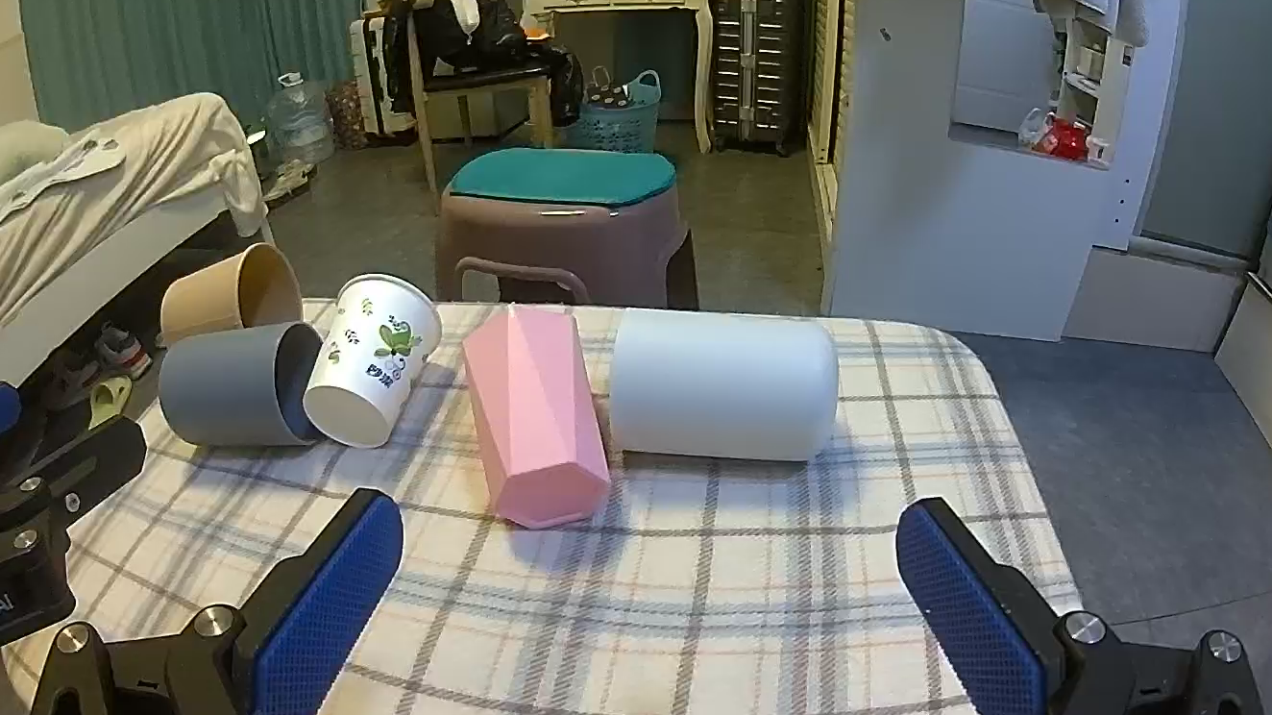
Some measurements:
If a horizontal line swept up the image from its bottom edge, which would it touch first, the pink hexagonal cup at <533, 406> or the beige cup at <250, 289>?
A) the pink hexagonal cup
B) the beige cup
A)
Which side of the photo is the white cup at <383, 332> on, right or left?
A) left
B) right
A)
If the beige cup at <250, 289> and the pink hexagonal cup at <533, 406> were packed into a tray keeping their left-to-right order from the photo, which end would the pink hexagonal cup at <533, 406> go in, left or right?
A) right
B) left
A)
